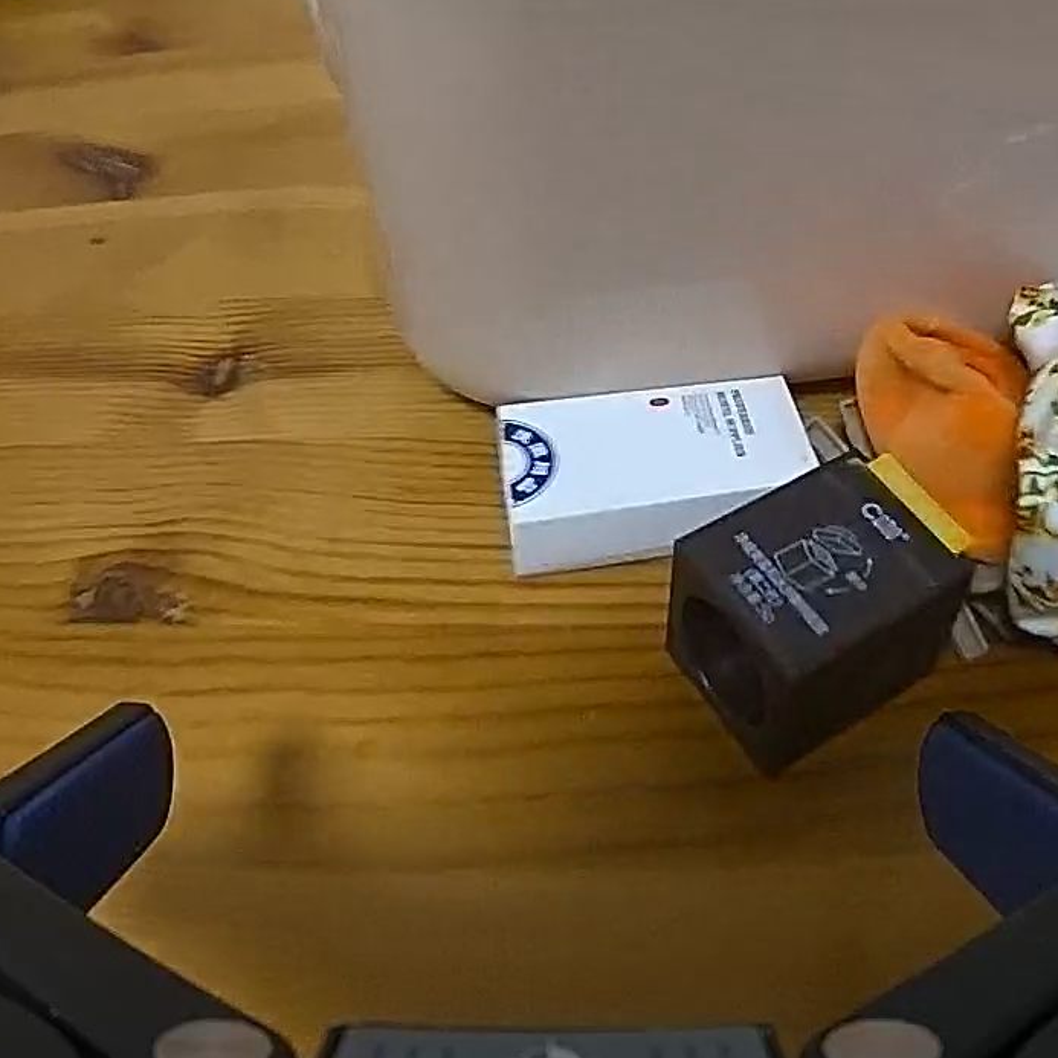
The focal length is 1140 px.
Edge to edge, how wide is the black box at (x=816, y=603)?
Approximately 1.8 inches
In this picture, how far from the camera is the beige plastic bin at (x=739, y=23)?
Approximately 6.3 inches
What's the 3D distance the black box at (x=816, y=603) to the beige plastic bin at (x=739, y=23)?
Approximately 3.5 inches
